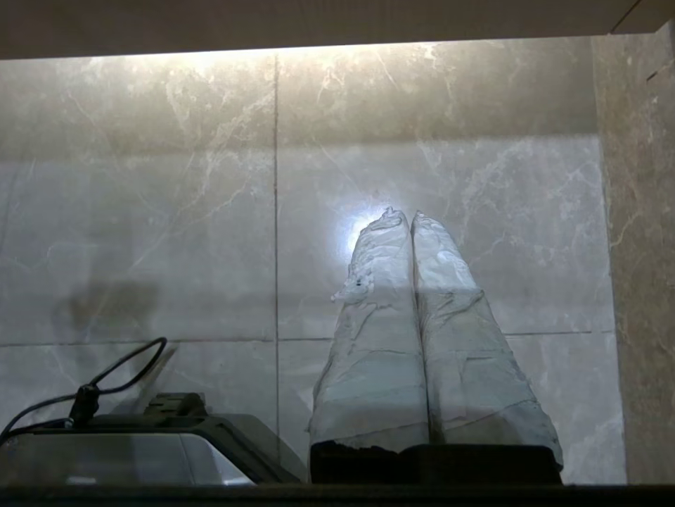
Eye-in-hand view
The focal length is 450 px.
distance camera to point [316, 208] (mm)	778
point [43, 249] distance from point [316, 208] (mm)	480
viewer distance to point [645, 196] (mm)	614
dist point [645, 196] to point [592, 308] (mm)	200
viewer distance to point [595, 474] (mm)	690
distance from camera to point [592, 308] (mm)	712
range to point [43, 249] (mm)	813
